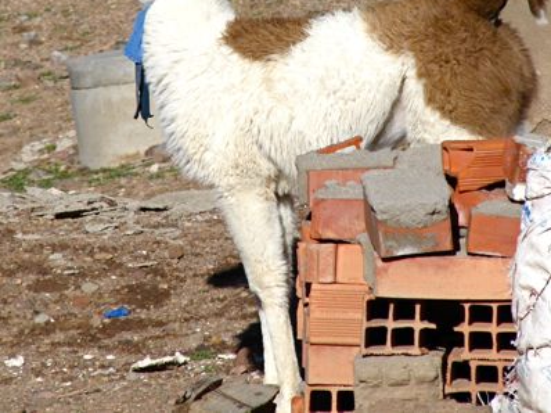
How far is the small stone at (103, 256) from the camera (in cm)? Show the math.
Edges: (94, 254), (112, 258)
Real size ≈ 9.8 cm
Apparent size = sqrt((112 - 94)^2 + (258 - 254)^2) = 18 px
Focal length ≈ 3100 px
Depth = focal length * real size / apparent size = 3100 * 9.8 / 18 = 1687.8 cm
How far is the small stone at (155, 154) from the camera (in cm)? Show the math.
Edges: (144, 156), (169, 156)
Real size ≈ 16.1 cm
Apparent size = 169 - 144 = 25 px
Depth = focal length * real size / apparent size = 3100 * 16.1 / 25 = 1996.4 cm
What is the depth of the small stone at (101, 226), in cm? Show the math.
Edges: (85, 226), (117, 227)
Real size ≈ 17.7 cm
Apparent size = sqrt((117 - 85)^2 + (227 - 226)^2) = 32 px
Depth = focal length * real size / apparent size = 3100 * 17.7 / 32 = 1714.7 cm
